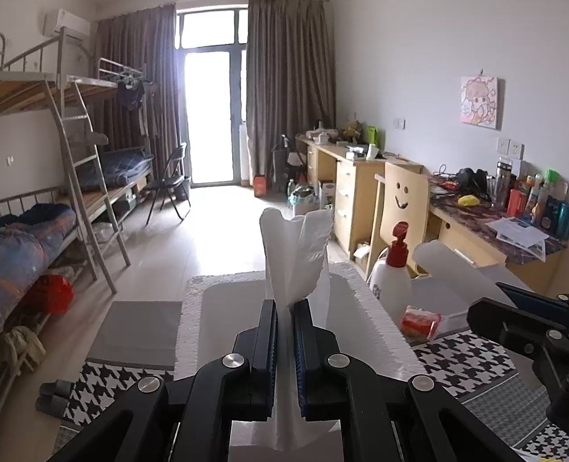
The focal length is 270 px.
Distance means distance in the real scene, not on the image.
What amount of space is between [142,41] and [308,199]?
3.065 meters

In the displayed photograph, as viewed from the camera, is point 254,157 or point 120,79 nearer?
point 120,79

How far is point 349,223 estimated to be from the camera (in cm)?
197.2

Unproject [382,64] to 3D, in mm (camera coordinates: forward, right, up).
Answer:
(2126, 916, 1574)

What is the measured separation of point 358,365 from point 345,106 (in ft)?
11.574

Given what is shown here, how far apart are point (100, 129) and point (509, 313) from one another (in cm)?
423.0

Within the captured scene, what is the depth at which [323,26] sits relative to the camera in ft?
9.797

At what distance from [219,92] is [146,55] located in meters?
1.181

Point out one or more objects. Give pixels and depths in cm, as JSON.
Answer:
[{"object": "white tissue", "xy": [295, 251], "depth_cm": 14.2}, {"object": "foam strip", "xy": [447, 264], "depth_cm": 13.3}, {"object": "white foam box", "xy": [192, 327], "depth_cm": 20.4}]

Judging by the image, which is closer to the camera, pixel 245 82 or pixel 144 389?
pixel 144 389

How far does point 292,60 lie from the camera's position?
3.156 metres

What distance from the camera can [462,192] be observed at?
1.141 metres

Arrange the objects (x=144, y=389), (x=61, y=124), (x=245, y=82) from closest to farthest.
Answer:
(x=144, y=389)
(x=61, y=124)
(x=245, y=82)

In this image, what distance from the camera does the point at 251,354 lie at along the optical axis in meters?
0.088

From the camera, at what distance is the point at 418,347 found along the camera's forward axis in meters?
0.364

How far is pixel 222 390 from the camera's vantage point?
0.065 metres

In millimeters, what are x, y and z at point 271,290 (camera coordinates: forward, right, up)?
(128, -6, -28)

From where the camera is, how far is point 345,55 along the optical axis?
2845mm
